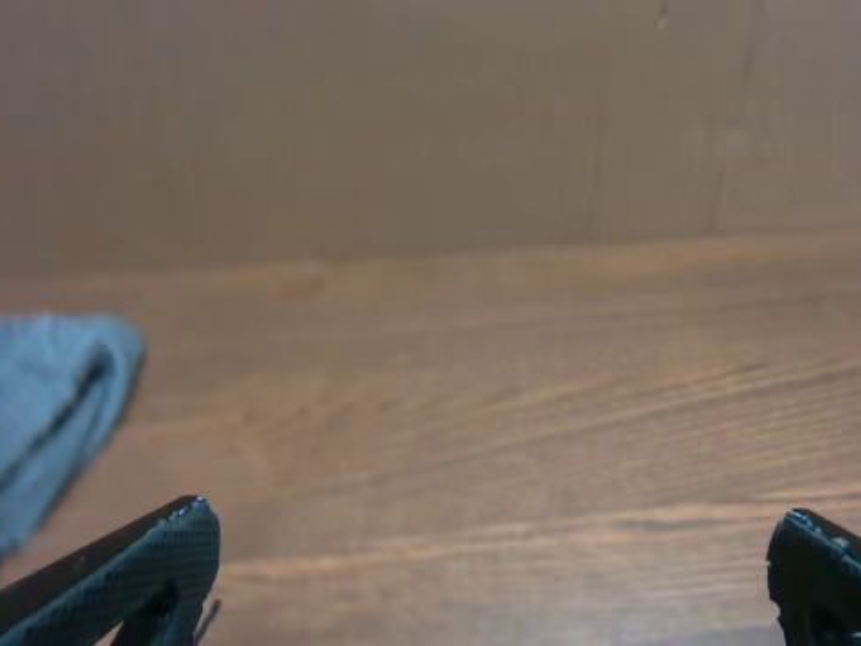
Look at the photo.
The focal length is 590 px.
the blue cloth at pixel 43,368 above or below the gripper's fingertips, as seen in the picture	above
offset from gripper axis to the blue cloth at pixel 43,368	27.0 centimetres to the left; 10.2 centimetres down
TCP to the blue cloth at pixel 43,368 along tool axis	22.4 centimetres
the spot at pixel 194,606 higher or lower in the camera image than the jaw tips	lower
